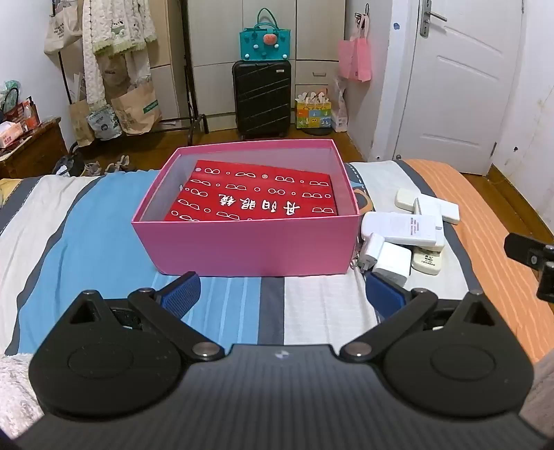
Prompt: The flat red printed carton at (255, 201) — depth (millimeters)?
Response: 410 millimeters

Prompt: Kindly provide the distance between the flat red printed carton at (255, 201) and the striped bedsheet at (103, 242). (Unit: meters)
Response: 0.309 meters

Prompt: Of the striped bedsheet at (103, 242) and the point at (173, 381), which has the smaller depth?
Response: the point at (173, 381)

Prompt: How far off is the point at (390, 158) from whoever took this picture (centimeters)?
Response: 140.2 centimeters

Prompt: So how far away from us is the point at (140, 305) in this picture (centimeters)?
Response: 7.5 centimeters

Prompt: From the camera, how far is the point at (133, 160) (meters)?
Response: 1.507 meters

